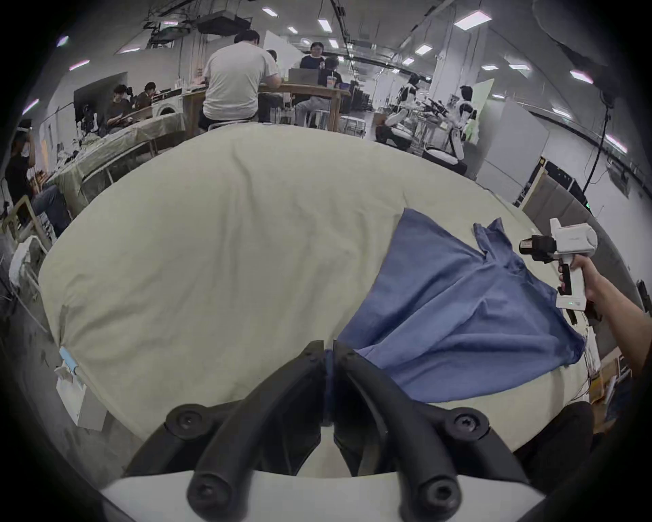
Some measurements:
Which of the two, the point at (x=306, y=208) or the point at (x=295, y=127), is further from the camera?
point at (x=295, y=127)
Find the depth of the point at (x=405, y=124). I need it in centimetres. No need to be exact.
282
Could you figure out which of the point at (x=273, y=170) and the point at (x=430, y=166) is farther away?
point at (x=430, y=166)
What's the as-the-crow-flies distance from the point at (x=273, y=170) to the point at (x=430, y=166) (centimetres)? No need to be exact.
75
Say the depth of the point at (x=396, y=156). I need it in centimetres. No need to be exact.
74
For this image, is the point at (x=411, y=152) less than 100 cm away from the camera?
no
